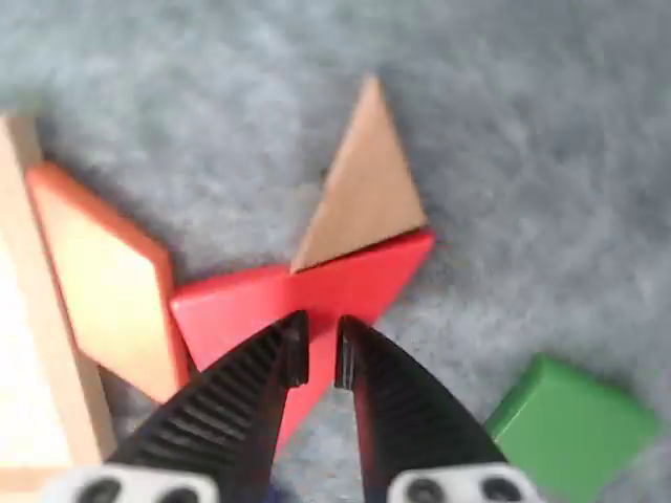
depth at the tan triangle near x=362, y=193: 11 centimeters
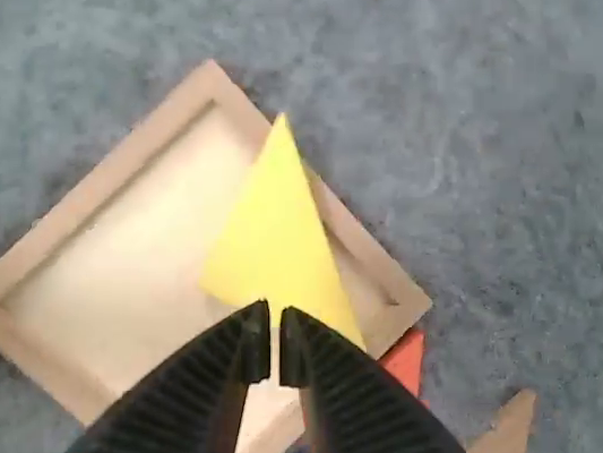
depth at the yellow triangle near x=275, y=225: 19 centimeters
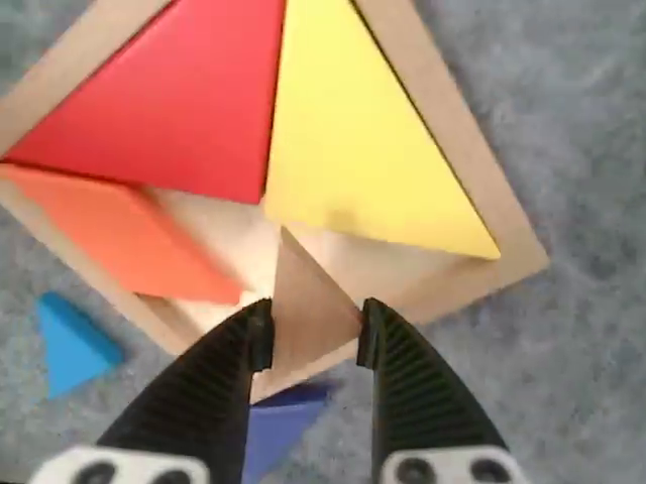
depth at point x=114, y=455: 7 centimeters
